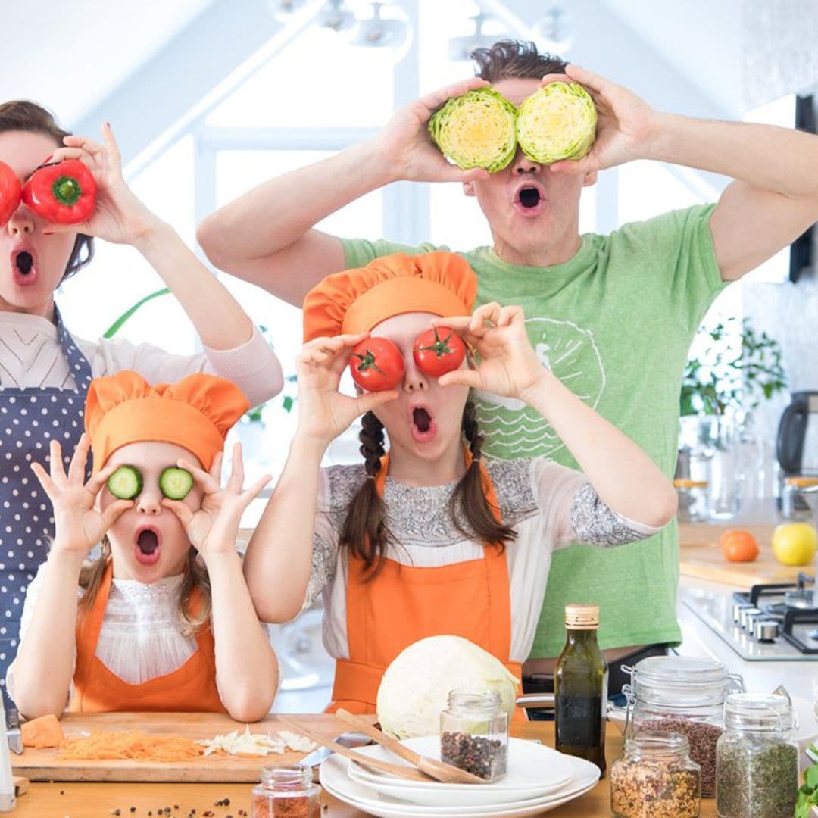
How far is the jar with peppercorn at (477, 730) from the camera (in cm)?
140.1
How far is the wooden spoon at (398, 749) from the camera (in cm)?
138.2
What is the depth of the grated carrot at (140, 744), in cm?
157.6
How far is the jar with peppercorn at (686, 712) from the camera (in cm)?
149.5
